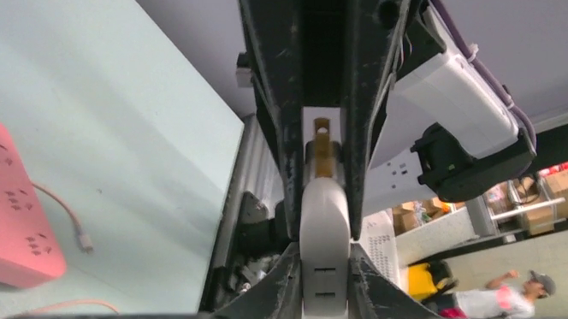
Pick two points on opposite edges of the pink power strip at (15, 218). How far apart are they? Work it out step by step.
Physical span ≈ 12.4 cm
Endpoints: (15, 147), (15, 286)
Span in pixels = 286 - 147 = 139 px
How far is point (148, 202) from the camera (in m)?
0.492
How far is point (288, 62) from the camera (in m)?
0.129
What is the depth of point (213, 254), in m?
0.583
